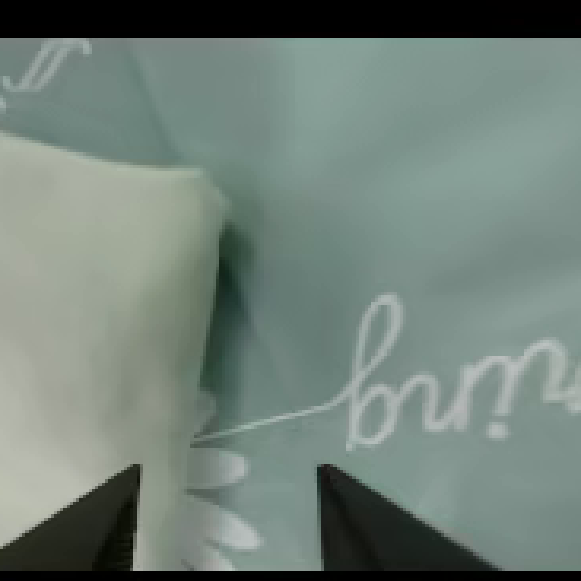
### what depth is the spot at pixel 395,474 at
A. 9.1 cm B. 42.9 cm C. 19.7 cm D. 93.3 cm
C.

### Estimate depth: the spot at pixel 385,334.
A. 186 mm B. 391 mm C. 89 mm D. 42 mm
A.

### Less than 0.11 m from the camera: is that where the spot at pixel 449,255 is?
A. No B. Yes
A.

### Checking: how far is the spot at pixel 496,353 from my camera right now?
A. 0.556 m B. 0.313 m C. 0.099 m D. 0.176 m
D.

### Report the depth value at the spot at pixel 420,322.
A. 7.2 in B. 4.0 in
A.

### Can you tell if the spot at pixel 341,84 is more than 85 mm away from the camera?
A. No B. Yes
B.

